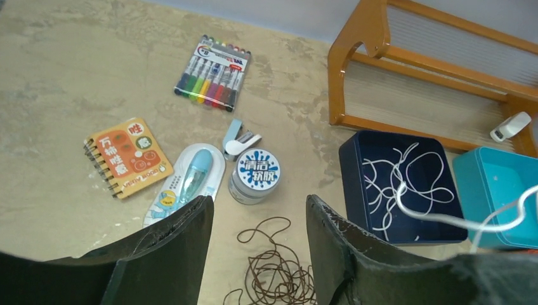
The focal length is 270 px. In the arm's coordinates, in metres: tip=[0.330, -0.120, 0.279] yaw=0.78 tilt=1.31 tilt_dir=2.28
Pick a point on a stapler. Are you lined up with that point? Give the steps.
Stapler: pixel (238, 143)
Going straight down, the gripper lands at: (215, 255)
Gap right in the image ≈ 0.017 m
Gap up in the image ≈ 0.161 m
Image right, in the arm's axes = (cos(yaw), sin(yaw)) = (cos(0.78), sin(0.78)) = (0.711, 0.703)
Image up, in the arm's axes = (-sin(yaw), cos(yaw)) = (-0.703, 0.711)
Move = gap right × image right + gap up × image up = 0.017 × (0.711, 0.703) + 0.161 × (-0.703, 0.711) = (-0.101, 0.126) m
Goal = tip + move = (0.330, -0.120) + (-0.101, 0.126) = (0.229, 0.006) m
Length of the move = √((-0.101)² + 0.126²) = 0.161 m
Lined up (within 0.02 m)? 0.161 ≥ 0.02, so no
